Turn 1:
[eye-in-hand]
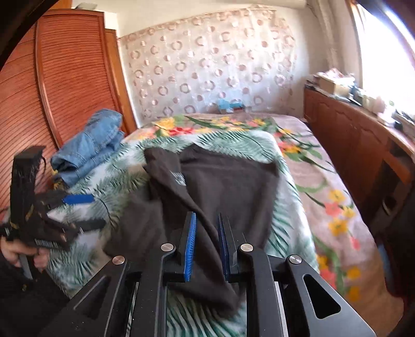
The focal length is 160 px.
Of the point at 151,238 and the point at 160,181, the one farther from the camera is the point at 160,181.
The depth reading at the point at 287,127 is 44.5 in.
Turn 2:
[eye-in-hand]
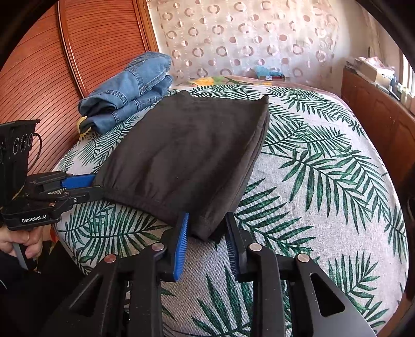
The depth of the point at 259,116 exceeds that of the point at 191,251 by 3.9 in.
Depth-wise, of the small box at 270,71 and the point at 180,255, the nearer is the point at 180,255.
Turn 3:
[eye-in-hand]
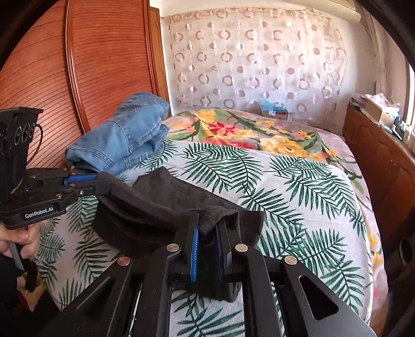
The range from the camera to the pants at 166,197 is 10.2 in.
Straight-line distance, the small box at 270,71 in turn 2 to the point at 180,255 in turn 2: 80.8 in.
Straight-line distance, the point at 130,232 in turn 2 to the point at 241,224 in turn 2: 4.1 in.
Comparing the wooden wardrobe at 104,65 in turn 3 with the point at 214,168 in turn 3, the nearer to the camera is the point at 214,168 in turn 3.
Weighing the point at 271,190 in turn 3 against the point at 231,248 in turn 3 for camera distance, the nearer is the point at 231,248 in turn 3.
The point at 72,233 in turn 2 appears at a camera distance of 5.8 in.
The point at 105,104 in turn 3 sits 30.7 in from the camera.
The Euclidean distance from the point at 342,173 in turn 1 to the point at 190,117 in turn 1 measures 60.9 in.
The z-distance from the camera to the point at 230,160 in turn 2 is 6.7 in.
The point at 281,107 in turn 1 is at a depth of 71.7 in.
